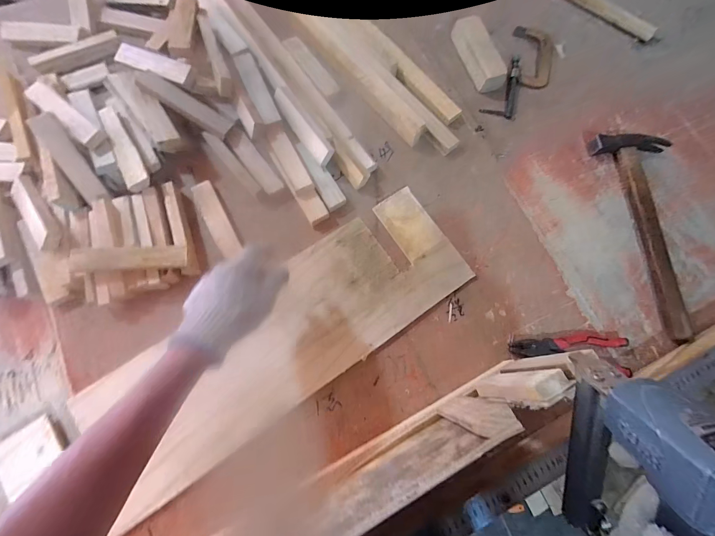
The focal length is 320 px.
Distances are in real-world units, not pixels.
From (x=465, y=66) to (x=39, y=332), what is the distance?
904 mm

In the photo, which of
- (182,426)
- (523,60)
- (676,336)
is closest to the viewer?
(182,426)

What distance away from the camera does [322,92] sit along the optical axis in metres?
0.621

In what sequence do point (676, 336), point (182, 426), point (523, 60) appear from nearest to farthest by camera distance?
point (182, 426)
point (676, 336)
point (523, 60)

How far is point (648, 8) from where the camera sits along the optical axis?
0.797m

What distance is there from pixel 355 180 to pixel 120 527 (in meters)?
0.606

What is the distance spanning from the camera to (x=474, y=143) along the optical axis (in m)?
0.632

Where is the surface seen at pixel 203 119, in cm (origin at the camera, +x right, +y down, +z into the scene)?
(-26.9, -26.0, 56.2)

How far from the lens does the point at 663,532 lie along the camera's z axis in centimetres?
23.3

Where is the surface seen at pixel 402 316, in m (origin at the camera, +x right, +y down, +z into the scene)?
(0.074, 0.079, 0.529)

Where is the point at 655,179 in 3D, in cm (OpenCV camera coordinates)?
(59.6, -17.8, 64.4)

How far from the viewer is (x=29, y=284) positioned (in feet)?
1.630

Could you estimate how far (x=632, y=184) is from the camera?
0.608 meters

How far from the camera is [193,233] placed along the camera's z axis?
21.81 inches

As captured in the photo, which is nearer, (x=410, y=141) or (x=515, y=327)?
(x=515, y=327)

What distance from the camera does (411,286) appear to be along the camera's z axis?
0.542 meters

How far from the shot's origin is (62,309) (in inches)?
19.72

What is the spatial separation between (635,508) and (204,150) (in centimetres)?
73.5

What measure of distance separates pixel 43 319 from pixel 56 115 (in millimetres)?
321

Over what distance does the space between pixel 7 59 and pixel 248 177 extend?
1.614 feet

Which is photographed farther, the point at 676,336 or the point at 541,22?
the point at 541,22

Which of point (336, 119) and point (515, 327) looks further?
point (336, 119)

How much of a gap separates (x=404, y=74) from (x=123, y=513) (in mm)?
846
